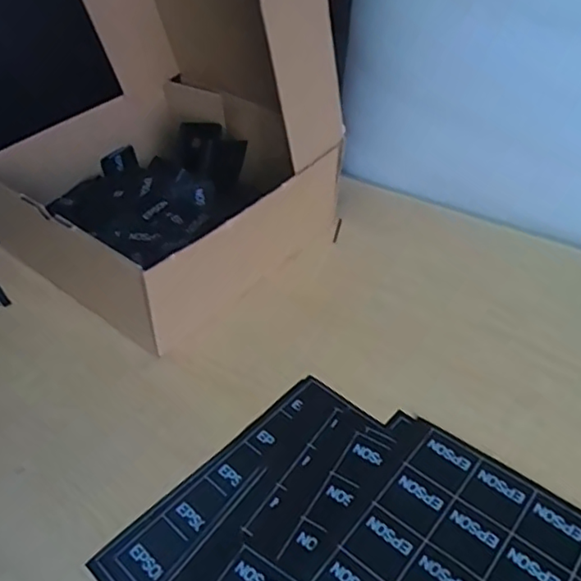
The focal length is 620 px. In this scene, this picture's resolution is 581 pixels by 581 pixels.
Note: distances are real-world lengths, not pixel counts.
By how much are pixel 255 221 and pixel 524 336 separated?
0.848 feet

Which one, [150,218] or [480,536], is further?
[150,218]

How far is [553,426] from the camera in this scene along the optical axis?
1.610 feet

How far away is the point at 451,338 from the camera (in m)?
0.561

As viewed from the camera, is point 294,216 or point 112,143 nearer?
point 294,216

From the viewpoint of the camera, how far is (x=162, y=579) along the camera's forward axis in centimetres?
40.4

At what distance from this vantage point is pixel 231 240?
542mm

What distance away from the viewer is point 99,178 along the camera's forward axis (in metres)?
0.719

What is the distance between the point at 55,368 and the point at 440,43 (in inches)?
20.52

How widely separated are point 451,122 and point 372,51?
133mm

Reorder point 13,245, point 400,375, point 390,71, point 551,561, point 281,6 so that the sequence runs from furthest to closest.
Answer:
point 390,71, point 13,245, point 400,375, point 281,6, point 551,561

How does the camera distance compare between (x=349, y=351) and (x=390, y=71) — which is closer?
(x=349, y=351)

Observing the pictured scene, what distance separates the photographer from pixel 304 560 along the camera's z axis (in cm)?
41.3

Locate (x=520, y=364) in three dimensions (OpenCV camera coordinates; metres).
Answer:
(0.194, 0.062, 0.536)

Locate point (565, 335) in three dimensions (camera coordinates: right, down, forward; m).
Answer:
(0.239, 0.038, 0.553)

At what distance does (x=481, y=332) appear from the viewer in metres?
0.560

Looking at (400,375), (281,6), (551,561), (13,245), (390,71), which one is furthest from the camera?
(390,71)

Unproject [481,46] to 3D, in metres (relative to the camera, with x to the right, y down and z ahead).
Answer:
(0.211, -0.271, 0.681)

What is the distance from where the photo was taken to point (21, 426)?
0.513 metres

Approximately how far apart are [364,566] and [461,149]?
50.4 cm

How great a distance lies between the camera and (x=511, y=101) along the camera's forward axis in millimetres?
715

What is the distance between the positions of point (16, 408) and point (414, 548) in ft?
1.092

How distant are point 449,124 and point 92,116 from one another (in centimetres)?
41.2
